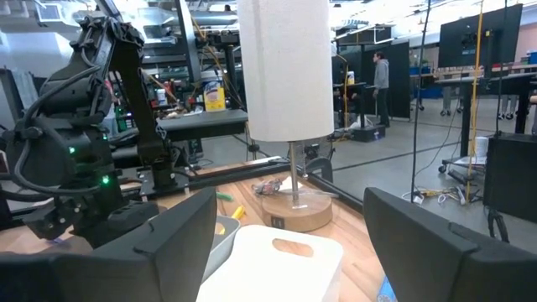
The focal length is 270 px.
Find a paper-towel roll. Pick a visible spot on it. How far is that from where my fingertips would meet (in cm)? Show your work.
Where the fingertips would meet: pixel (291, 199), depth ≈ 10.9 cm
Paper-towel roll: pixel (286, 53), depth ≈ 39.6 cm
Forward = object depth - fingertip depth = 39.6 - 10.9 = 28.7 cm
Right of the fingertips ≈ 2.0 cm
Down from the fingertips ≈ -16.5 cm
Distance = √(forward² + right² + down²) = √(28.7² + 2.0² + (-16.5)²) = 33.2 cm
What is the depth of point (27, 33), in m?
4.528
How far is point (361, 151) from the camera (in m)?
4.221
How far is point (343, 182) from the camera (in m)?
3.101
